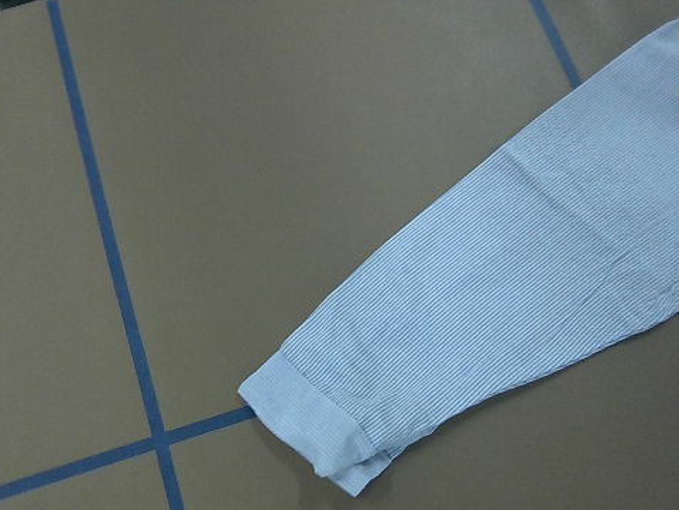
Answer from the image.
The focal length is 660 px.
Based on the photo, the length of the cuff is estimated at 4 in.
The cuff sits 18 in from the camera.
